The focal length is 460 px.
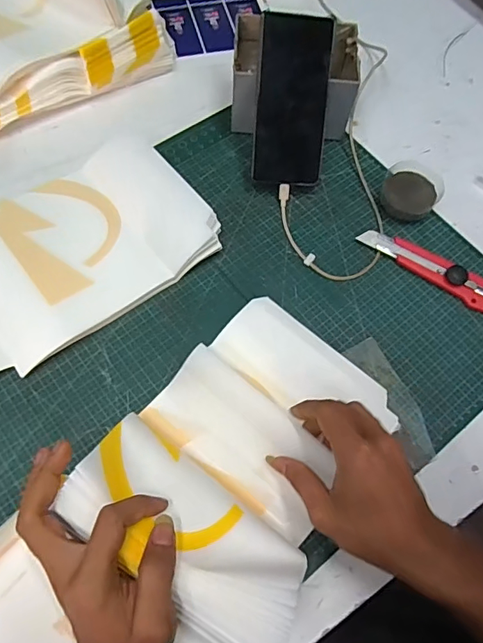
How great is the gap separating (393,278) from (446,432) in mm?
165

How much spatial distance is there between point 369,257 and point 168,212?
0.718 ft

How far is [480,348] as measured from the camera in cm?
46.3

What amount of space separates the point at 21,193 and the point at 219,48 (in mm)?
341

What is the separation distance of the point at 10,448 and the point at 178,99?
0.447 meters

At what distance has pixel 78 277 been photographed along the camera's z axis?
45.5 cm

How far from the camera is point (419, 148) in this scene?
0.569 metres

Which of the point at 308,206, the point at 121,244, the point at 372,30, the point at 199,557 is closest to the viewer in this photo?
the point at 199,557

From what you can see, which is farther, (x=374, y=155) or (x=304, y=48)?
(x=374, y=155)

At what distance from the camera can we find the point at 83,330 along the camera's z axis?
44.3 centimetres

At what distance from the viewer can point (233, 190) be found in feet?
1.737

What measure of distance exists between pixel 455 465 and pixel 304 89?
0.401 m

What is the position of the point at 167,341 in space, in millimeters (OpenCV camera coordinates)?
(-72, 20, 451)

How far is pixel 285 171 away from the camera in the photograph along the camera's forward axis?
1.656 ft

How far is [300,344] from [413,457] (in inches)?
5.63

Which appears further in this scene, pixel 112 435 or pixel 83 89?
pixel 83 89

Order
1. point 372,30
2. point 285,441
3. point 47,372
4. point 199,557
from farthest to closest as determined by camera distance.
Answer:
point 372,30, point 47,372, point 285,441, point 199,557

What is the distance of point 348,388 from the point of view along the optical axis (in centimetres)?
42.5

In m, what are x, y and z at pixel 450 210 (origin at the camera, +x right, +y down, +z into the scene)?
(0.241, -0.128, 0.534)

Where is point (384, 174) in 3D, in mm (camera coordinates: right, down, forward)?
(168, -173, 545)

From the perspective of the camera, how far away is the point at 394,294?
1.597 ft

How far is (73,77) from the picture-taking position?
1.783ft

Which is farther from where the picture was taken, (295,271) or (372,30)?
(372,30)
